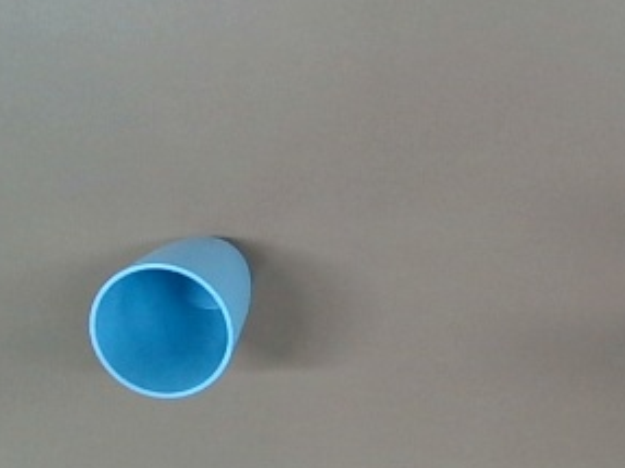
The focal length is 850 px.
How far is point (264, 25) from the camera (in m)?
0.518
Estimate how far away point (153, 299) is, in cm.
52.8
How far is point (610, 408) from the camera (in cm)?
58.6
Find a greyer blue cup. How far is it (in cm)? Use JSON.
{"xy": [166, 318], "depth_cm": 53.5}
